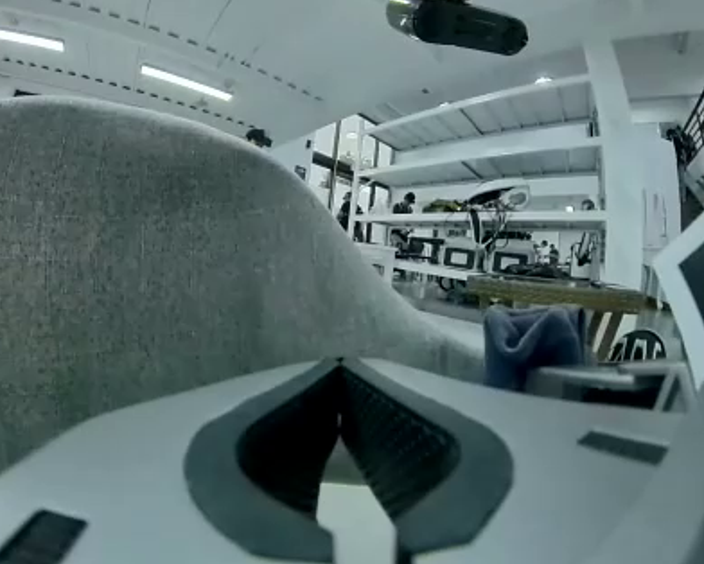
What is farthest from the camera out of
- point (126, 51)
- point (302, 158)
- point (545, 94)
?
point (302, 158)

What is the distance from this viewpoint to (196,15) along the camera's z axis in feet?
5.290

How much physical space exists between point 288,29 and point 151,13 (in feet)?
4.975

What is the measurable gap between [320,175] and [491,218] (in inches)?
216.46

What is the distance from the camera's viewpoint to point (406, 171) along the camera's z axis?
2120 millimetres

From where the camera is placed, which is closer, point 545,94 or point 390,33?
point 545,94

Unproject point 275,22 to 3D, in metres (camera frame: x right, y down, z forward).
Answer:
(-0.739, -2.544, 1.838)

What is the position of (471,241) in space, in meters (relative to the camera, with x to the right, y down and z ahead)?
(0.873, -0.271, 1.881)

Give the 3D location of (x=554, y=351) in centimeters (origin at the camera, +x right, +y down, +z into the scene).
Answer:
(11.9, 4.5, 14.4)

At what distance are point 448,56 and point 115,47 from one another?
409.2 centimetres

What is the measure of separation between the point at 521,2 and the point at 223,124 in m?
4.958

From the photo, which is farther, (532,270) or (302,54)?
(302,54)

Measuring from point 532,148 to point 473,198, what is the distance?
0.511 m

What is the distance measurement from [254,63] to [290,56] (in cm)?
53.0

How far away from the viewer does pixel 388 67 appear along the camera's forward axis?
2.545 metres

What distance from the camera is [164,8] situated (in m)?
1.423

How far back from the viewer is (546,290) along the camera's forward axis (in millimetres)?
827

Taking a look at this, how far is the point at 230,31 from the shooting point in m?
1.913

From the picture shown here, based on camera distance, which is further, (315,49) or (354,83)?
(354,83)

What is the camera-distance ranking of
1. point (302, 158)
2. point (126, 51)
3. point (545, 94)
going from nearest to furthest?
point (545, 94) → point (126, 51) → point (302, 158)

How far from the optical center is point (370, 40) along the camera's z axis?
2.099 metres

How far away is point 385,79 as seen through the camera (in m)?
2.785

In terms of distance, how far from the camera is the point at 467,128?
79.09 inches
